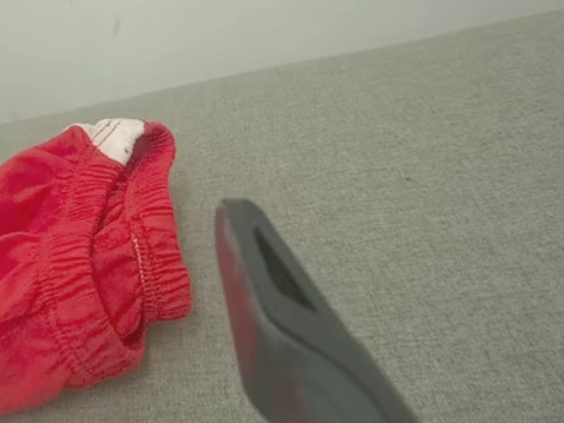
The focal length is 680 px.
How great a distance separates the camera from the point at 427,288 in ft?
0.801

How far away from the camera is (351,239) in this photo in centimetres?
26.6

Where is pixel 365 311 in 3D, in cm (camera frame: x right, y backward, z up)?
(2.6, -23.8, -3.2)

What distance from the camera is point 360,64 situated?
40.2 centimetres

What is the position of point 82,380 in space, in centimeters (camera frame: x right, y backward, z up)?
(-6.0, -20.4, -5.2)

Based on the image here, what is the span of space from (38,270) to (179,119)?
18.1 cm

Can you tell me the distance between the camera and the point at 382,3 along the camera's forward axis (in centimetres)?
55.3

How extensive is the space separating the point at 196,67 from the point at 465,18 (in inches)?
8.30

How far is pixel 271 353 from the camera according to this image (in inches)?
3.34

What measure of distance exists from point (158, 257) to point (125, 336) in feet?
0.089

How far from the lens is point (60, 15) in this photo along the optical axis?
52.3 cm

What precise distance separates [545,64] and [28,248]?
27.2cm

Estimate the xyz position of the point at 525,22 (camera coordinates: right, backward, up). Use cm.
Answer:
(13.7, -42.7, 11.0)

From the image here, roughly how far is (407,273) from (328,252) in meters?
0.028

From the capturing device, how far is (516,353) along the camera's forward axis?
22.2 cm

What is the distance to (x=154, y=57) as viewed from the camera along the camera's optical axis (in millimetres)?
554

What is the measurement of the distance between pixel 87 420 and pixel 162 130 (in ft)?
0.391

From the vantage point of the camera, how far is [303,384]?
0.261ft
